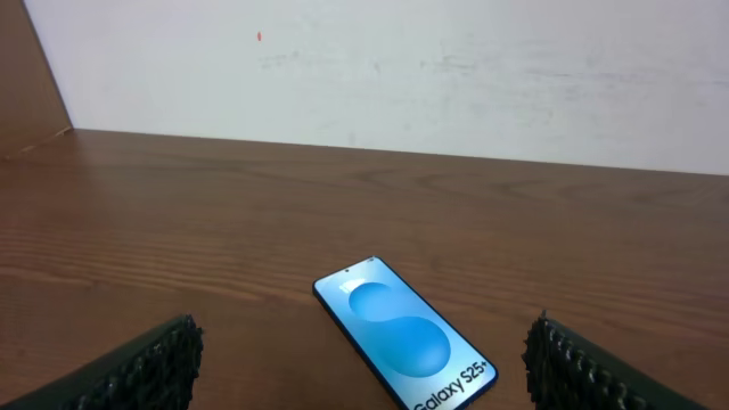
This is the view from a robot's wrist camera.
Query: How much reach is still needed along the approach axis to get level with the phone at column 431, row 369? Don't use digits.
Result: one hundred sixteen millimetres
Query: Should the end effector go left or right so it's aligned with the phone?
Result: right
